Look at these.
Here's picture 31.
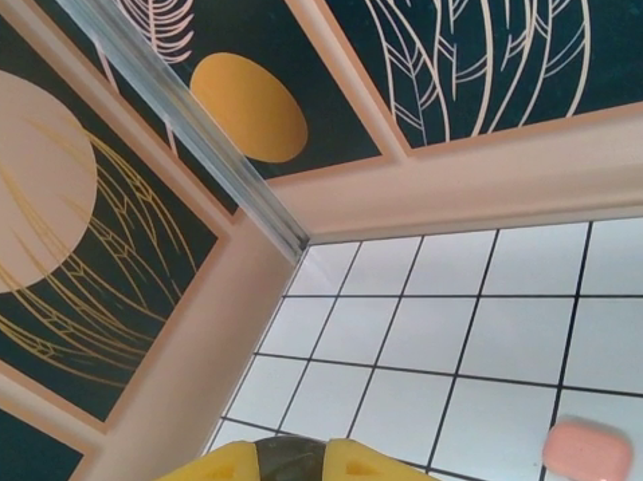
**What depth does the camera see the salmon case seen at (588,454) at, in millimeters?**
416 millimetres.

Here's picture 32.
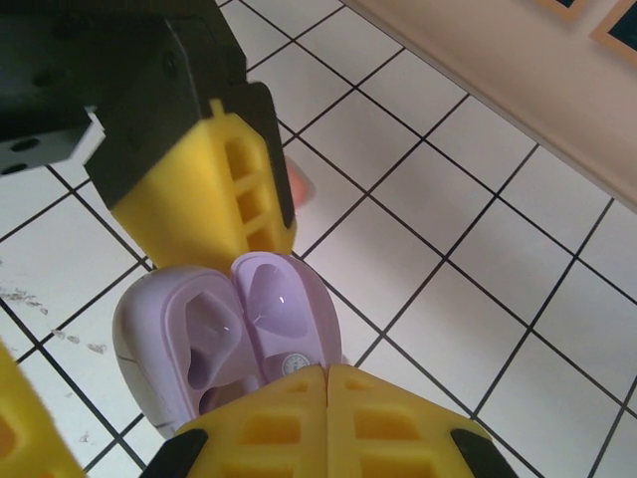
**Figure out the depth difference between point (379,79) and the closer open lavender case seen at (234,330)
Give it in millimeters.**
373 millimetres.

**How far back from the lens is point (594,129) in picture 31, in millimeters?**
548 millimetres.

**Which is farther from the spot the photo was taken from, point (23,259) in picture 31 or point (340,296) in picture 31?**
Point (340,296) in picture 31.

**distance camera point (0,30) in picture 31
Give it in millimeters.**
580 millimetres.

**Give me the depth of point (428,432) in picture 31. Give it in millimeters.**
517 millimetres.

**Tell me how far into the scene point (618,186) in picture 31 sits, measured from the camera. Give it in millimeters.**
582 millimetres.

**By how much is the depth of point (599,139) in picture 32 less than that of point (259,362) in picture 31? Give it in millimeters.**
290 millimetres.

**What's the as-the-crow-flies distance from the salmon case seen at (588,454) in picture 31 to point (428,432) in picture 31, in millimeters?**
146 millimetres.

